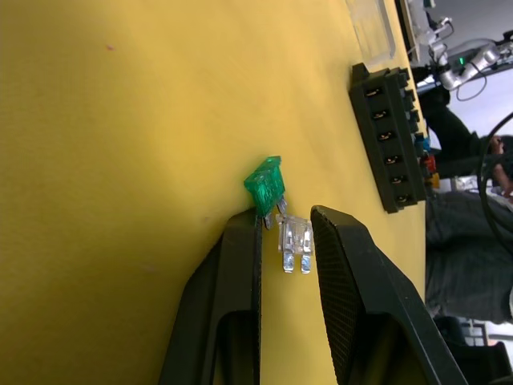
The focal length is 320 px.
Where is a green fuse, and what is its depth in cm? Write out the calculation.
Location: (266, 182)
Opposite edges: (261, 163), (269, 228)
Apparent size = √((269 − 261)² + (228 − 163)²) = 65 px
True size ≈ 2.1 cm
Depth = focal length × true size ÷ apparent size = 320 × 2.1 ÷ 65 = 10.3 cm
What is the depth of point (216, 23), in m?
0.101
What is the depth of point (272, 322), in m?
0.090
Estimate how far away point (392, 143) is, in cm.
20.1
